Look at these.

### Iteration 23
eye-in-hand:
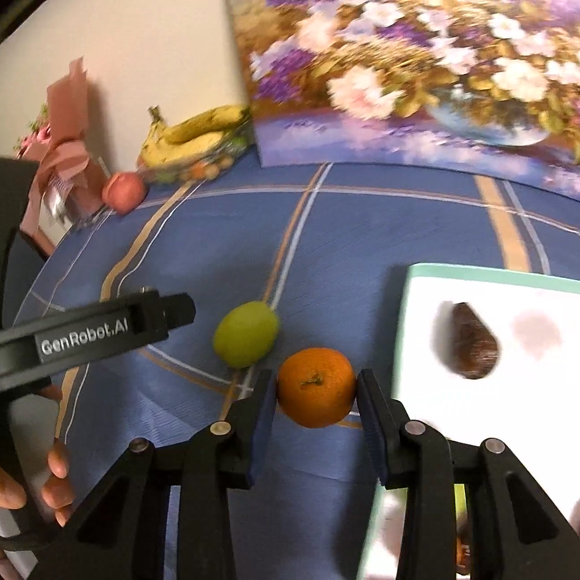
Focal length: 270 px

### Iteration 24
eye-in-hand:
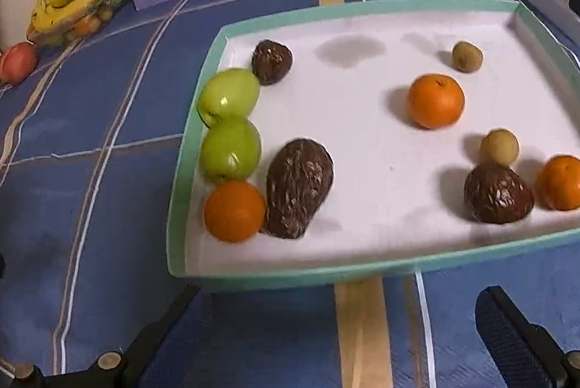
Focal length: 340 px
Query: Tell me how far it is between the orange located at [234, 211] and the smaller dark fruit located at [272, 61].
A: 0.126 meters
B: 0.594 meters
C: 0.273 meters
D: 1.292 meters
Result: A: 0.126 meters
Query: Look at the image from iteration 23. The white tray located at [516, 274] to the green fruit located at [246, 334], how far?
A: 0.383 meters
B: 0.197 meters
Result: B: 0.197 meters
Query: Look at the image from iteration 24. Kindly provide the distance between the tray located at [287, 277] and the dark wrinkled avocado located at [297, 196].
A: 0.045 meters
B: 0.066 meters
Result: A: 0.045 meters
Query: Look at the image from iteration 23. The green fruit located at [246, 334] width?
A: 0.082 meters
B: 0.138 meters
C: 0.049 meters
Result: C: 0.049 meters
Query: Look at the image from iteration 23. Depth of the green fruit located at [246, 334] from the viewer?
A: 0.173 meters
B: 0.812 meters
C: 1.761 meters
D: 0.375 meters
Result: A: 0.173 meters
